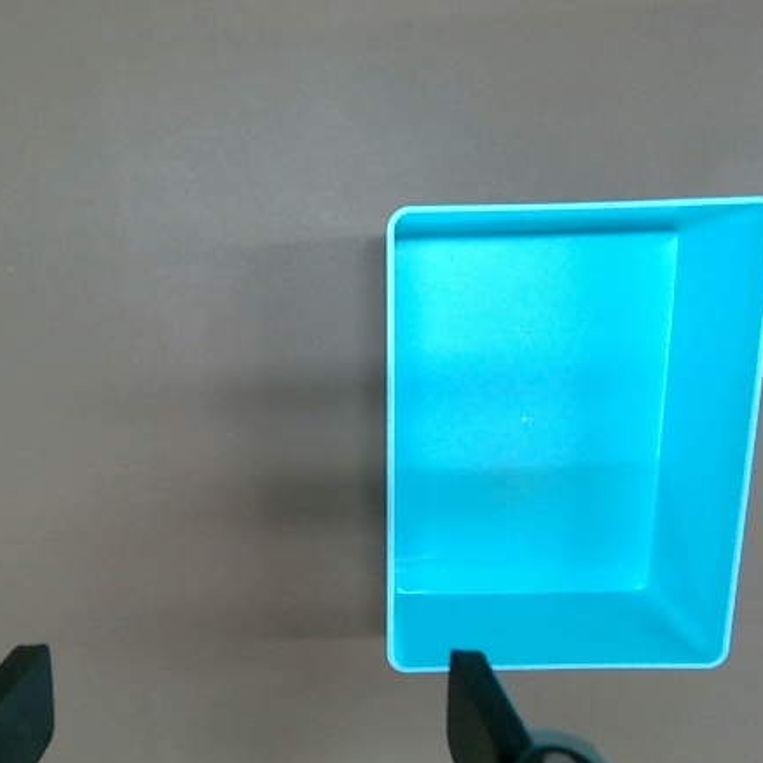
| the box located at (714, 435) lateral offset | 30.2 centimetres right |
